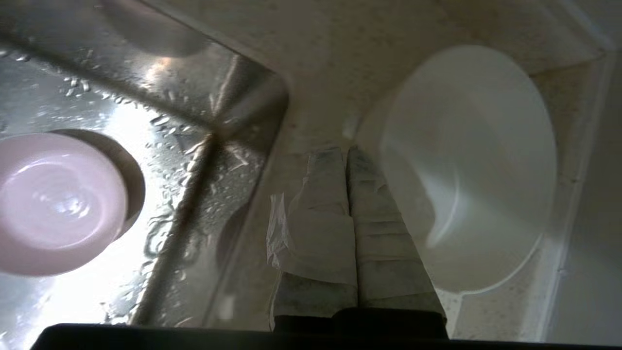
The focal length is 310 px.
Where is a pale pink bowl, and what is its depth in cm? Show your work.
Pixel: (59, 204)
Edges: (64, 135), (64, 272)
Size in pixels = 272 − 135 = 137 px
Actual size ≈ 13.2 cm
Depth = focal length × actual size ÷ size in pixels = 310 × 13.2 ÷ 137 = 29.9 cm
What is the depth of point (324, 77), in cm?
18.1
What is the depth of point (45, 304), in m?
0.298
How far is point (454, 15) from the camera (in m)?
0.216
